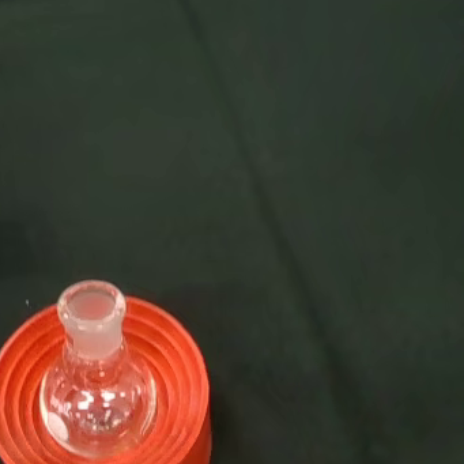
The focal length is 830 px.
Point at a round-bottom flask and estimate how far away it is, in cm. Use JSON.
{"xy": [100, 381], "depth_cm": 33.9}
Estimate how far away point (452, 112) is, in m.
0.50
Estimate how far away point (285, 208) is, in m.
0.46
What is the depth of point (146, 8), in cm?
59.8
